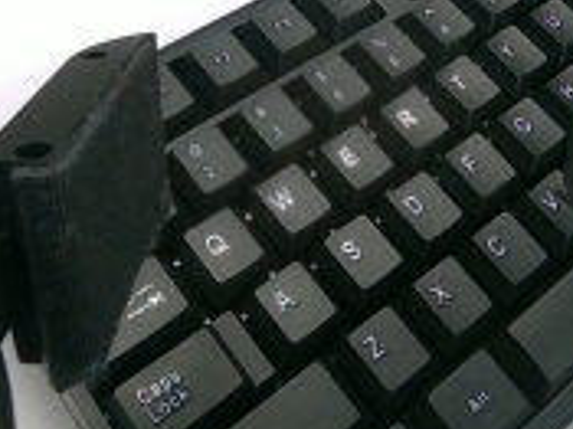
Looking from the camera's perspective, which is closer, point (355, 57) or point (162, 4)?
point (355, 57)

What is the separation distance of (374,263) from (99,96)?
0.267 ft

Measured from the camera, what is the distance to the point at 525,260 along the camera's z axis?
15.8cm

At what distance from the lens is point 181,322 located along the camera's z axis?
148 mm

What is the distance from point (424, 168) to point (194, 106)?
0.057 meters

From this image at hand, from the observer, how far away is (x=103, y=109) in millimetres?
88

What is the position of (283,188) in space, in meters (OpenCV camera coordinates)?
(-0.001, -0.006, 0.160)

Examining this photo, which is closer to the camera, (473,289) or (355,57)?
(473,289)

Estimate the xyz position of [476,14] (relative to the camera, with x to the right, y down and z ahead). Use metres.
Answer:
(0.053, -0.055, 0.191)

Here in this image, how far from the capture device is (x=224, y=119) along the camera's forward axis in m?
0.169

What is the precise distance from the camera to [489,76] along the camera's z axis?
7.28 inches

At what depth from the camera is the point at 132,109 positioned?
9.8cm

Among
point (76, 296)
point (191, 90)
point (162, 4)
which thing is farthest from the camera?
point (162, 4)

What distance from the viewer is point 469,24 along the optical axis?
185 millimetres

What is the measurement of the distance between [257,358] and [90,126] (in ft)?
0.246

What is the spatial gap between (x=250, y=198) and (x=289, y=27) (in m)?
0.049

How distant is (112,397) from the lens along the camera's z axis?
0.458 ft

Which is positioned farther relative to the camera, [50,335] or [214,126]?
[214,126]

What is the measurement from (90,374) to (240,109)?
9.3 centimetres

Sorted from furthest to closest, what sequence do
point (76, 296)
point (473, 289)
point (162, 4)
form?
point (162, 4)
point (473, 289)
point (76, 296)

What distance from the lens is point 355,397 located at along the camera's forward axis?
0.146 meters

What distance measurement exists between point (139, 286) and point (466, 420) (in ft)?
0.233

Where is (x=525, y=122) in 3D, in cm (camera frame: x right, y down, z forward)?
(6.0, -2.3, 17.4)
